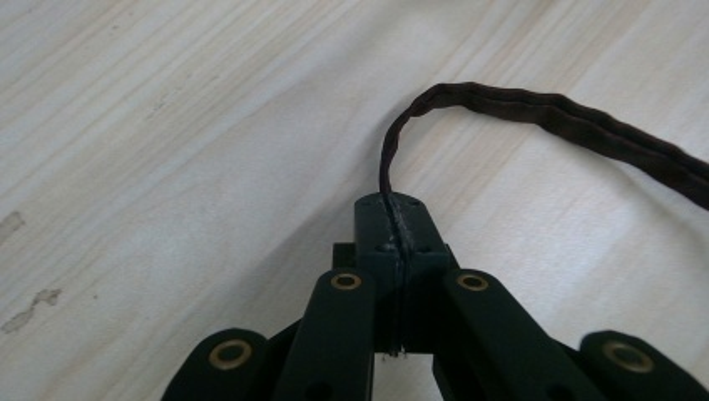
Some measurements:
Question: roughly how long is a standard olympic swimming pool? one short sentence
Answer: An Olympic swimming pool is 50 metres long.

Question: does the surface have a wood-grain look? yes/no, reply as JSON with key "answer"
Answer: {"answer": "yes"}

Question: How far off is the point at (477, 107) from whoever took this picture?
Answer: 122 millimetres

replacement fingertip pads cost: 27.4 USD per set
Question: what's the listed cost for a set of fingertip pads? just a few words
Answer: 27.4 USD per set

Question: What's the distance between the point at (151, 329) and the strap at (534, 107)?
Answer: 141 millimetres

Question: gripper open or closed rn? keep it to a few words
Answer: closed

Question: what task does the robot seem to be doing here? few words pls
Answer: picking up or moving a dark strap

